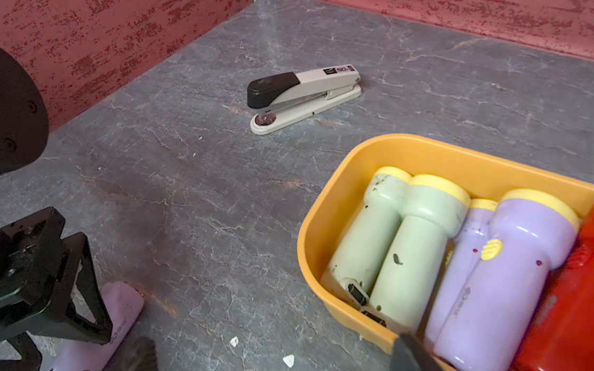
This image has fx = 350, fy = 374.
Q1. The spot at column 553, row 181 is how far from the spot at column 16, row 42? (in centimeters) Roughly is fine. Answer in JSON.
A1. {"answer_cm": 69}

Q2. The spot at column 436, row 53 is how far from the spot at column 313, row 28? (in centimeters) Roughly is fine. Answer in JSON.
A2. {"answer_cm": 22}

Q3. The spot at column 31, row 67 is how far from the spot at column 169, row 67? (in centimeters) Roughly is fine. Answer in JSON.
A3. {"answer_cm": 22}

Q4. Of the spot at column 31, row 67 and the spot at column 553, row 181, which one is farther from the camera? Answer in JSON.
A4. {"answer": "spot at column 31, row 67"}

